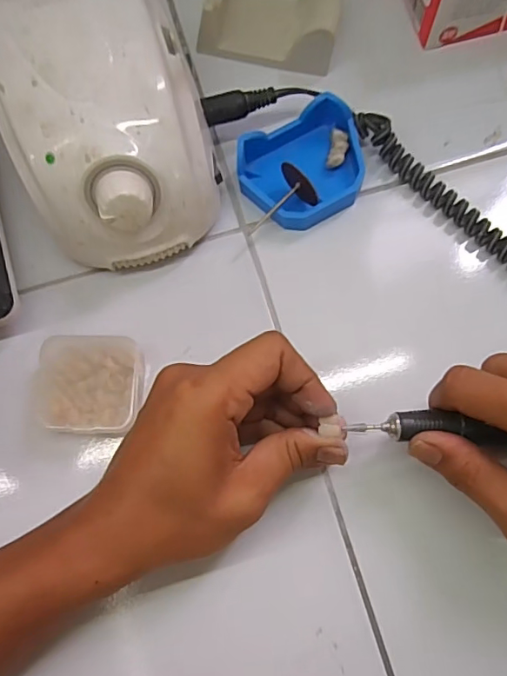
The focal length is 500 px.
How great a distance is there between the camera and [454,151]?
13.37 inches

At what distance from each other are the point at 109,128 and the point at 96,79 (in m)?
0.022

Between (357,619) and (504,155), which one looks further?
(504,155)

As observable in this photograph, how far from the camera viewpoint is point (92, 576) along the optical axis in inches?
8.83

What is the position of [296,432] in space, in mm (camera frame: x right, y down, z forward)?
(23, 50, 255)

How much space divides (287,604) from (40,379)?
193 mm

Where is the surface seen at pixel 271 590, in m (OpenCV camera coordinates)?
(0.011, 0.145, 0.270)

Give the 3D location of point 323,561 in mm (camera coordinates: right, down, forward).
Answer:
(40, 130, 273)

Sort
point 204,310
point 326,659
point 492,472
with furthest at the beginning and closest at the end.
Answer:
1. point 204,310
2. point 326,659
3. point 492,472

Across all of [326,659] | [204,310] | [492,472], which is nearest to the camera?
[492,472]

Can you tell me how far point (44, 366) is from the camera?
0.300 meters

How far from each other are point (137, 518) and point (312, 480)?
0.109 m

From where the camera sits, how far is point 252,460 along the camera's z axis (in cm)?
24.3

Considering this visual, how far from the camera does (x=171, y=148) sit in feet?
0.920

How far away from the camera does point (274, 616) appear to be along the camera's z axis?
267 mm

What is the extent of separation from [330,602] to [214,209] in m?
0.242

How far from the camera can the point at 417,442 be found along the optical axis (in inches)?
9.58

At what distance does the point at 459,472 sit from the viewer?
0.774 ft

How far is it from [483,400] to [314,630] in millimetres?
160

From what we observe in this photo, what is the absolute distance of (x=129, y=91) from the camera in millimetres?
271

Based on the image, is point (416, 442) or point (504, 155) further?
point (504, 155)

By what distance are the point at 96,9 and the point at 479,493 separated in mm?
305
